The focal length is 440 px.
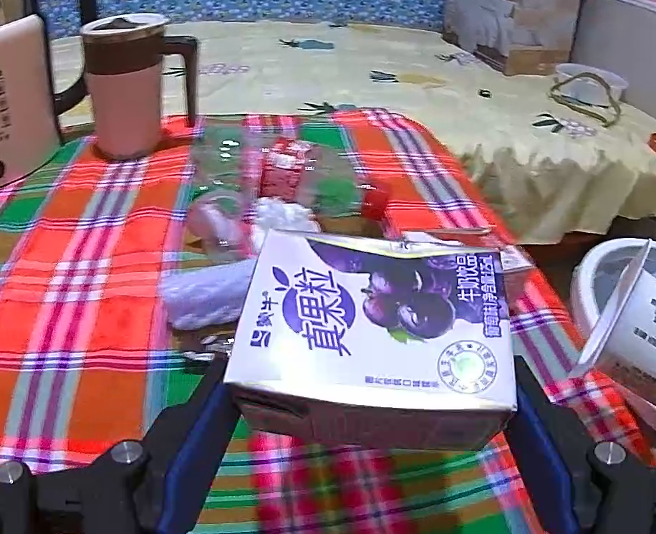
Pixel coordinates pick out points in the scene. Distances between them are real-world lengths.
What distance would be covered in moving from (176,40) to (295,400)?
39.0cm

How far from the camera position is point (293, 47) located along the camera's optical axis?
113.3cm

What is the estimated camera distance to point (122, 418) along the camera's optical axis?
0.652ft

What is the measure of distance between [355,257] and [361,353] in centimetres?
2.8

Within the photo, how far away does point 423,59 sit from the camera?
1.170m

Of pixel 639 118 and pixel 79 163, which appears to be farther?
pixel 639 118

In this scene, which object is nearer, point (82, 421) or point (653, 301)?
point (653, 301)

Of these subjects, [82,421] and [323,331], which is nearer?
[323,331]

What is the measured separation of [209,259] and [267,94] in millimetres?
601

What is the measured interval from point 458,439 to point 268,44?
1.276 m

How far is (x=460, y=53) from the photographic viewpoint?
1282 mm

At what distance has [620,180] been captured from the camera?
0.745 m

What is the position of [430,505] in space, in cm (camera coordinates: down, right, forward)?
(10.9, 4.4, 17.6)

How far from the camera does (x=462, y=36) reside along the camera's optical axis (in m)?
1.341

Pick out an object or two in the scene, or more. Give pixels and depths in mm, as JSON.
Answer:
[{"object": "purple-and-white milk carton", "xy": [372, 320], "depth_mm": 106}, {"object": "bed", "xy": [372, 77], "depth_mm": 947}, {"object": "pink mug", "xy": [125, 84], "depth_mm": 358}]

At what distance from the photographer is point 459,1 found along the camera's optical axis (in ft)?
4.203

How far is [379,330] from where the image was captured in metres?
0.104

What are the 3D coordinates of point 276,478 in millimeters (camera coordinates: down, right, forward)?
(96, -25, 185)
